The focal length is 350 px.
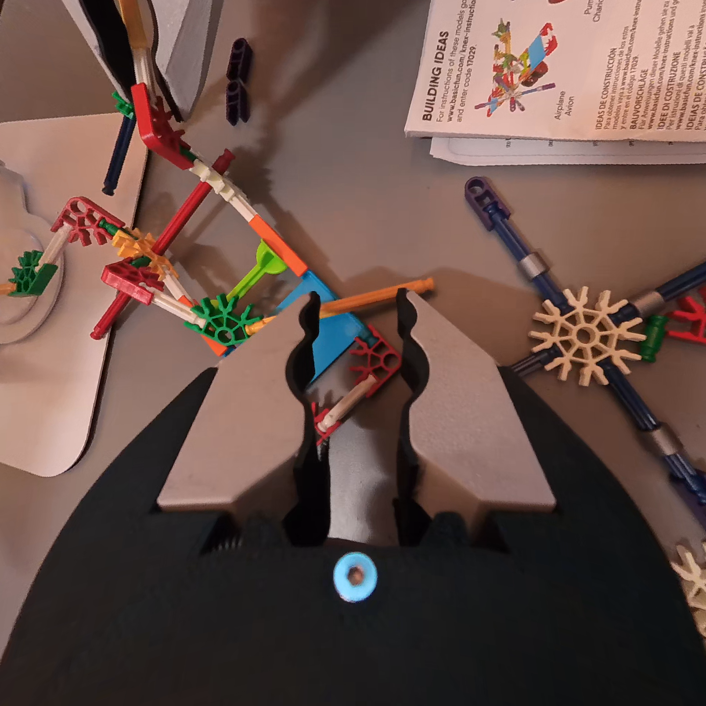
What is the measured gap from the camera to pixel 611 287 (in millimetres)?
137

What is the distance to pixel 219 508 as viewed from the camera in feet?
0.21

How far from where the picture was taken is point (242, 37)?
0.19 m

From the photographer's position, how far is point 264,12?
0.641ft

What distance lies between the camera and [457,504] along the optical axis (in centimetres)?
6.6

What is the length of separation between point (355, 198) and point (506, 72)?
0.263 feet

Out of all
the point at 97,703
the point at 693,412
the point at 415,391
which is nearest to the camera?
the point at 97,703

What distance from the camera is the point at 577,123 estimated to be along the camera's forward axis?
130mm

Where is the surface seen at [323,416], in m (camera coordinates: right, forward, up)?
(-0.013, 0.162, -0.028)

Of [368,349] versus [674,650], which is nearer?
[674,650]

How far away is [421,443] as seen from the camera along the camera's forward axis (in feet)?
0.24

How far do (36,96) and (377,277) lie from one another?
0.30 m

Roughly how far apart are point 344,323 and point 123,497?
0.11 meters

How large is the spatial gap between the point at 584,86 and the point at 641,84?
0.02 meters

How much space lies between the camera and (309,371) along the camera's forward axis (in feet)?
0.36

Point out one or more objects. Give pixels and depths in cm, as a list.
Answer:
- small purple link (238, 81): 19.3 cm
- red corner connector (156, 124): 13.6 cm
- cream snowflake wheel (585, 336): 13.9 cm
- short white rod (345, 405): 15.7 cm
- long orange rod (375, 297): 15.5 cm
- rod-and-connector model (220, 316): 16.0 cm

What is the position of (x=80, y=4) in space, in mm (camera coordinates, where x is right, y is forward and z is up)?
(-92, 114, 119)

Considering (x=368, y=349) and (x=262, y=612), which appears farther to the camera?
(x=368, y=349)
